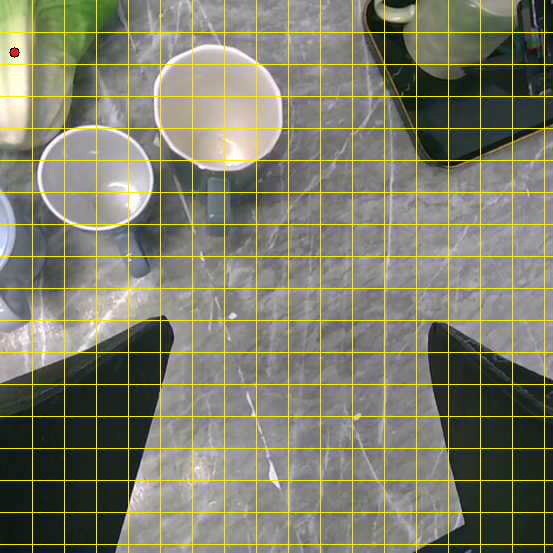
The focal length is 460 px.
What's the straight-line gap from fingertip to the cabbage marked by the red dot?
11.2 in

